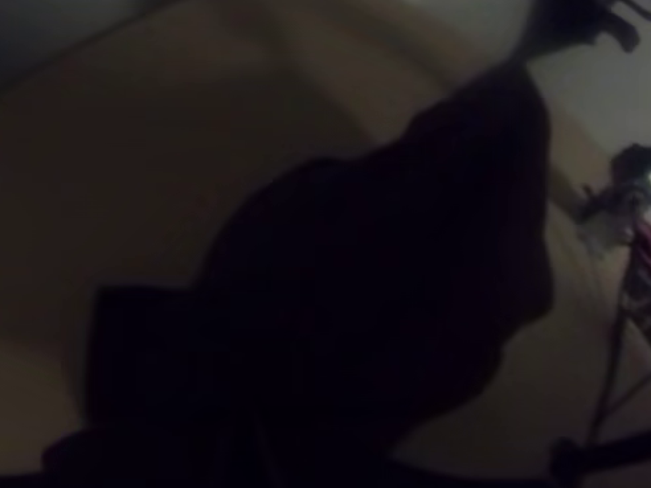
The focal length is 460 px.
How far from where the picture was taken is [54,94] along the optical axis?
0.440 metres

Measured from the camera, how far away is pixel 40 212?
14.21 inches

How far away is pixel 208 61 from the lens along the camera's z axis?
53.3 cm

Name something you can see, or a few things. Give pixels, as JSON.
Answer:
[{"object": "dark shirt", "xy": [404, 247]}]

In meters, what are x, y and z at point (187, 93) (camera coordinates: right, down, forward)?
(-0.153, -0.178, 0.491)

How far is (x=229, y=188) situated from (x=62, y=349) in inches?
8.55

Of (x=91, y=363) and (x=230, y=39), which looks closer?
(x=91, y=363)

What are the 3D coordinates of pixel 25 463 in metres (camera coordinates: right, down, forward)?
(-0.215, 0.159, 0.252)

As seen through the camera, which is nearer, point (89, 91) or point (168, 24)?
point (89, 91)

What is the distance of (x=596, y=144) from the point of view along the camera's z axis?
0.742m

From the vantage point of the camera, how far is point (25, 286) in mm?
322

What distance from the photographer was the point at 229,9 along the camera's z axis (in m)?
0.616

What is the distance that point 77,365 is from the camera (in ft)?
0.983

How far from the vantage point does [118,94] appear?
0.464 meters

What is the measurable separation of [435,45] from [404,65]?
125 mm

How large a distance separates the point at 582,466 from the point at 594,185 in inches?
18.48

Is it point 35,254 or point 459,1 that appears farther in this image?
point 459,1

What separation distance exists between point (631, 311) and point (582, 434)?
0.221 meters
